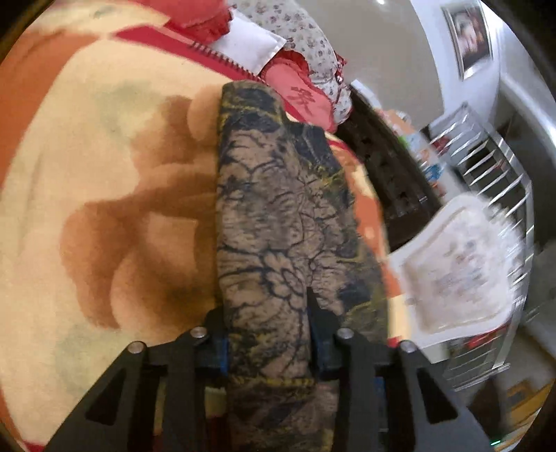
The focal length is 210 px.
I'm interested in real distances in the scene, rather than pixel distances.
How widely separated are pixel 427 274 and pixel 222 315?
0.736 m

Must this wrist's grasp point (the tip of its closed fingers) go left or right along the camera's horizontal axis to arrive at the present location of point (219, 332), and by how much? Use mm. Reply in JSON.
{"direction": "left", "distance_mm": 21}

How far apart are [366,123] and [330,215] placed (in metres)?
1.189

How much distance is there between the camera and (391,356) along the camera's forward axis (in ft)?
0.208

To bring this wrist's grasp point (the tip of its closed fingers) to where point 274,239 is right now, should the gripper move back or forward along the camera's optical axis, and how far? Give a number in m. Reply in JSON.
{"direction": "back", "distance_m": 0.040}

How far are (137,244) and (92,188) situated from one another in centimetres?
3.9

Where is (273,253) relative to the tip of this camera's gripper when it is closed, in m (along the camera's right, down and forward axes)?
(0.001, -0.028, -0.043)

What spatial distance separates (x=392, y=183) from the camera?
36.43 inches

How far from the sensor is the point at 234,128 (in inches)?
4.14

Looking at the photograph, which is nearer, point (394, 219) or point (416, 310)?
point (416, 310)

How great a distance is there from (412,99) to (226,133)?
197.7 cm

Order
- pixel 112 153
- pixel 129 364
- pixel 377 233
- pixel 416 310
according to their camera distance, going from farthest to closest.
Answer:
pixel 416 310 → pixel 377 233 → pixel 112 153 → pixel 129 364

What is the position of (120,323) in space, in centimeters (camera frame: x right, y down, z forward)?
(-6.4, 3.7, 6.9)

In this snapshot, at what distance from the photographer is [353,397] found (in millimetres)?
45

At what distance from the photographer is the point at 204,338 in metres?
0.073

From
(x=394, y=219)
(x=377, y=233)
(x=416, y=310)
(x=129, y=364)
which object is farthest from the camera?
(x=394, y=219)

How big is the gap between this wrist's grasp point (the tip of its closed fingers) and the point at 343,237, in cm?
7.8

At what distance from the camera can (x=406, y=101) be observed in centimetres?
123.6

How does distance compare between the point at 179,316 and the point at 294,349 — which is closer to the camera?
the point at 294,349

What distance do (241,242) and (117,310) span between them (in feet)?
0.209

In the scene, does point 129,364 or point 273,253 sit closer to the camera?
point 129,364

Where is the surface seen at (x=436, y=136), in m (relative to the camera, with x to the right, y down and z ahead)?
(1.760, -1.057, 1.542)

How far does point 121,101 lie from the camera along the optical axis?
0.085m

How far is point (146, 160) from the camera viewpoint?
101 mm

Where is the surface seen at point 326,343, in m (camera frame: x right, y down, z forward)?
(0.022, 0.042, 0.074)

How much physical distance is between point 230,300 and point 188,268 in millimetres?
39

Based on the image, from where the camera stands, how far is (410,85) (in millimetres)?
1078
